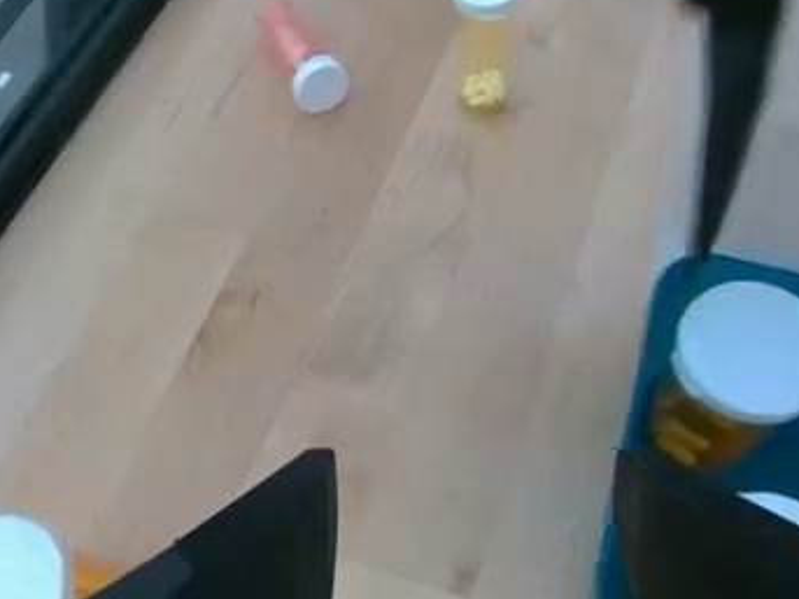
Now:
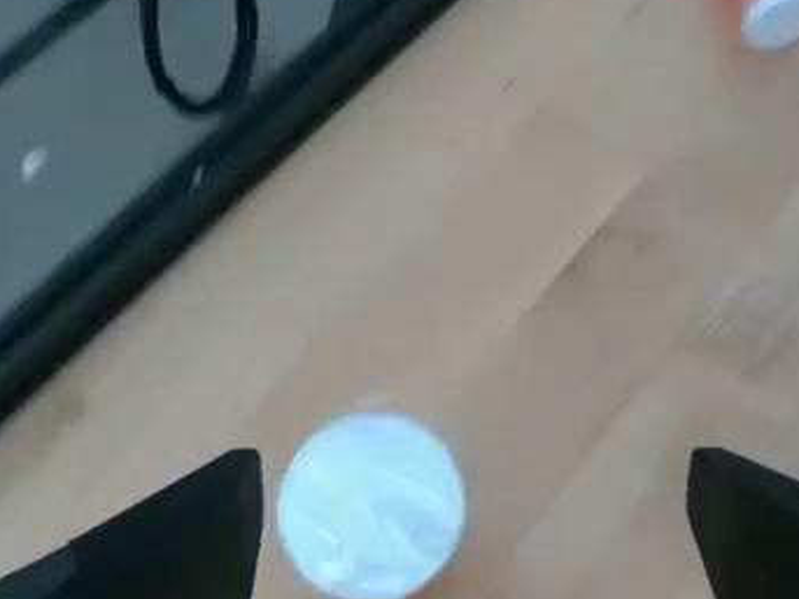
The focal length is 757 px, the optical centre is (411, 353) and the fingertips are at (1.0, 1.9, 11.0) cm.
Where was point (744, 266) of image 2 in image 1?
[337, 292]
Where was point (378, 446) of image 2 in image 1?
out of view
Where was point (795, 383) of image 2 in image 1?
[395, 375]
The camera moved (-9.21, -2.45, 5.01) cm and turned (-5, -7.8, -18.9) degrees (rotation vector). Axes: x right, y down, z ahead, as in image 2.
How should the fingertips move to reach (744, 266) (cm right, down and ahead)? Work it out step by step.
In image 1: (337, 292)
Lens distortion: small
Without the rotation = (337, 292) rotated by (5, 7.8, 18.9) degrees = (473, 222)
Disparity in x = 473 - 744 = -271 px
Pixels from centre = 473 - 411 = 62 px
Depth = (focal length × move right - pixels from centre × move ahead) / disparity = (757 × (-9.21) - 62 × 5.01) / (-271) = (-6971.97 - 310.62) / (-271) = -7282.59 / (-271) = 26.9 cm
Right of the camera = (x - centre x) × depth / focal length = (744 - 411) × 26.9 / 757 = 11.8 cm
Down from the camera = (y - centre y) × depth / focal length = (266 - 353) × 26.9 / 757 = -3.1 cm
Offset = (right, down, depth) - fingertips = (11.8, -3.1, 26.9) - (1.0, 1.9, 11.0) = (10.8, -5.0, 15.9) cm
Between the fingers? no
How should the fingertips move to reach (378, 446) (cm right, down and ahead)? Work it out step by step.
In image 1: out of view, so can't triangulate
Depth by eye ≈ 18.3 cm
Right of the camera = (x - centre x) × depth / focal length = (378 - 411) × 18.3 / 757 = -0.8 cm
Down from the camera = (y - centre y) × depth / focal length = (446 - 353) × 18.3 / 757 = 2.2 cm
Offset = (right, down, depth) - fingertips = (-0.8, 2.2, 18.3) - (1.0, 1.9, 11.0) = (-1.8, 0.3, 7.3) cm
Between the fingers? no
